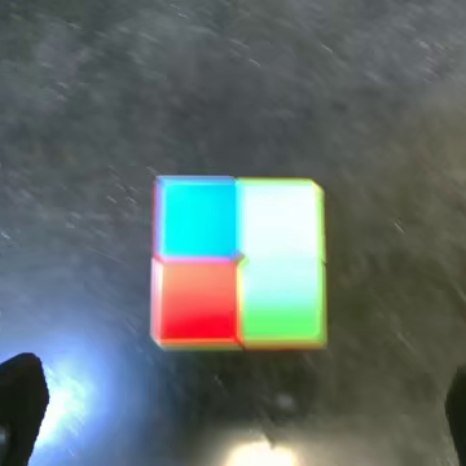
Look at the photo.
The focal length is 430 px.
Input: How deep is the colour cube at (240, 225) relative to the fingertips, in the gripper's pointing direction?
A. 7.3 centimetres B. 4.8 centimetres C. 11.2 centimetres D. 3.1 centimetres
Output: B. 4.8 centimetres
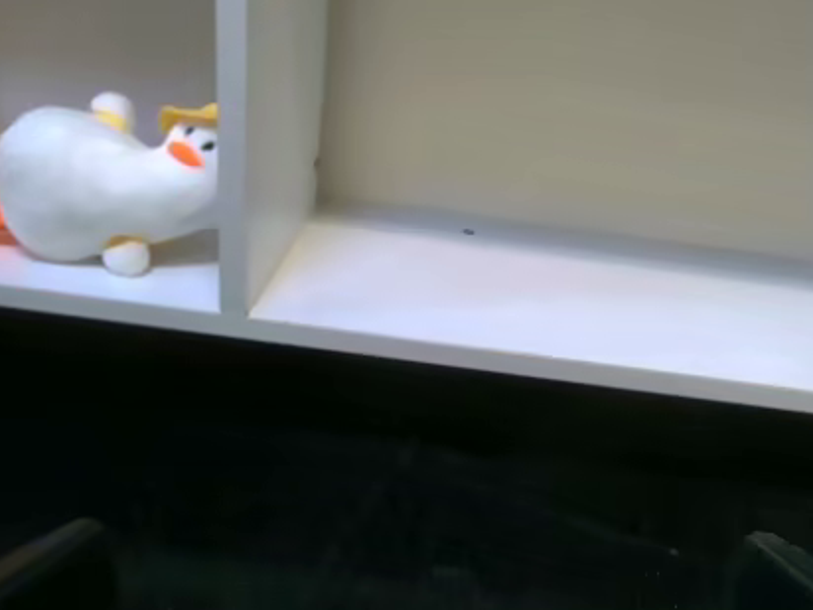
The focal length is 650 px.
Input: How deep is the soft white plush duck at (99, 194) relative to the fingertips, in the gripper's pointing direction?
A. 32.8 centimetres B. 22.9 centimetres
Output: B. 22.9 centimetres
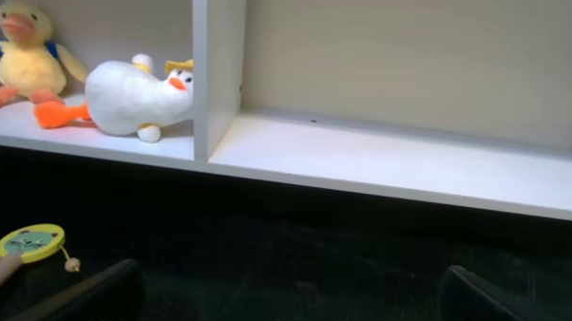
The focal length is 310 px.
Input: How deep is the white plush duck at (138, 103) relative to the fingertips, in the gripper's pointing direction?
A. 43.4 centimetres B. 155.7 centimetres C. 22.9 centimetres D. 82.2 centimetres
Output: C. 22.9 centimetres
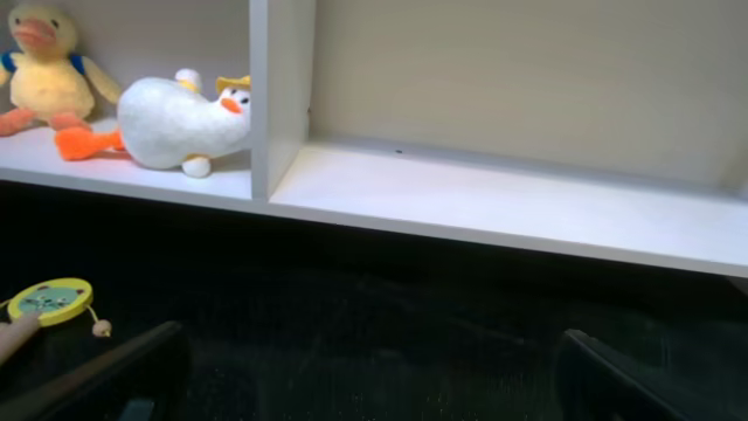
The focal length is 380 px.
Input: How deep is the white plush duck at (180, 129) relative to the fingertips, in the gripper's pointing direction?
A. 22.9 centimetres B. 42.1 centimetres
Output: A. 22.9 centimetres
